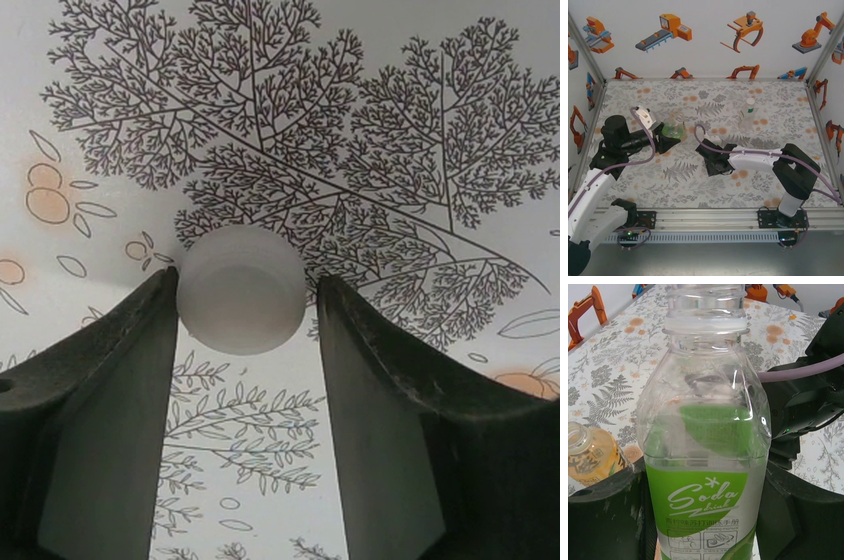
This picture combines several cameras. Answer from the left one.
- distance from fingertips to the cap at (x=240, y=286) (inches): 0.6
